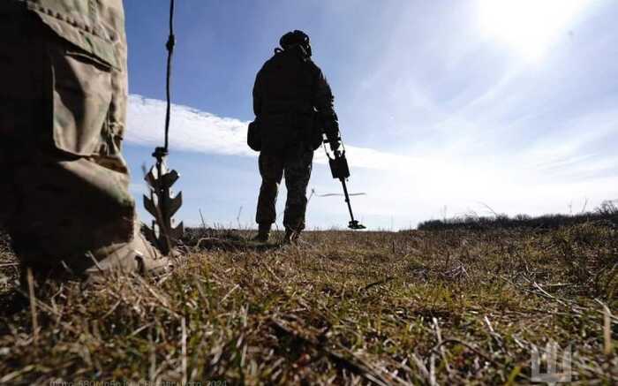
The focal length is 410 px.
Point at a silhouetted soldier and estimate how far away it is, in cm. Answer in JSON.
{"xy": [290, 129], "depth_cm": 367.1}
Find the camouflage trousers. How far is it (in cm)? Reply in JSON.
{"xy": [293, 185], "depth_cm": 367.9}
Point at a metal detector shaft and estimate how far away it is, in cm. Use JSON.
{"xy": [347, 199], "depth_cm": 427.0}
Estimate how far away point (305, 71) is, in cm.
373.8
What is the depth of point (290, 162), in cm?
371.1
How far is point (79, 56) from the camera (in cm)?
134.3
